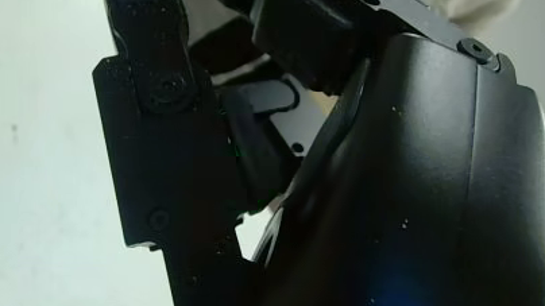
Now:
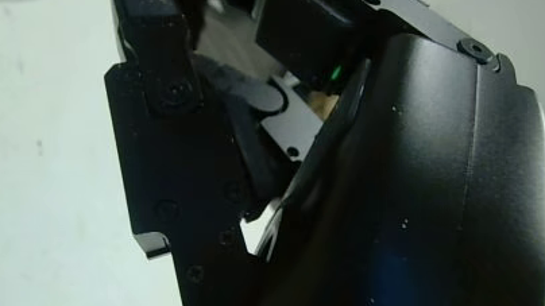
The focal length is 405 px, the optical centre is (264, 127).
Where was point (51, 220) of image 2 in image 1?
[29, 211]
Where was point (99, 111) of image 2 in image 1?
[80, 89]
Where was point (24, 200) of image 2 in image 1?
out of view
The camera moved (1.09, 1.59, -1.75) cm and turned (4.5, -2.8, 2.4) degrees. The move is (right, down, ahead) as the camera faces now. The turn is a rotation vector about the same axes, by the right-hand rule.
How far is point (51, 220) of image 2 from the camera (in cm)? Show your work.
Same point in image 1: (29, 211)
Lens distortion: small
With the camera's turn undone = (29, 211) rotated by (-4.5, 2.8, -2.4) degrees = (55, 251)
Parallax in y = 251 − 220 = 31 px
Pixels from centre = 251 − 127 = 124 px
Depth = (focal length × move down − pixels from centre × move ahead) ÷ parallax = (405 × 1.59 − 124 × (-1.75)) ÷ 31 = (643.95 − (-217)) ÷ 31 = 860.95 ÷ 31 = 27.8 cm
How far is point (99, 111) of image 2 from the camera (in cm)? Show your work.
Same point in image 1: (80, 89)
Lens distortion: small
With the camera's turn undone = (80, 89) rotated by (-4.5, 2.8, -2.4) degrees = (103, 129)
Parallax in y = 129 − 111 = 18 px
Pixels from centre = 129 − 127 = 2 px
Depth = (focal length × move down − pixels from centre × move ahead) ÷ parallax = (405 × 1.59 − 2 × (-1.75)) ÷ 18 = (643.95 − (-3.5)) ÷ 18 = 647.45 ÷ 18 = 36.0 cm
